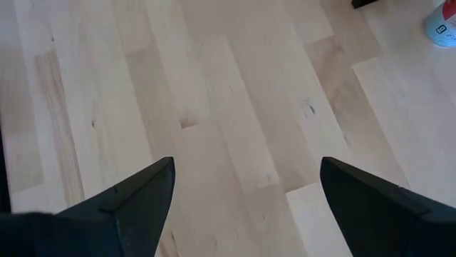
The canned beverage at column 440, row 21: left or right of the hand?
right
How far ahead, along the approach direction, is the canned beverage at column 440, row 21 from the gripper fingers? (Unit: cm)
approx. 21.3 centimeters
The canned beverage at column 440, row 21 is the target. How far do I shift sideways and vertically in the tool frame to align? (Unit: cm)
right 24.7 centimeters and up 7.8 centimeters
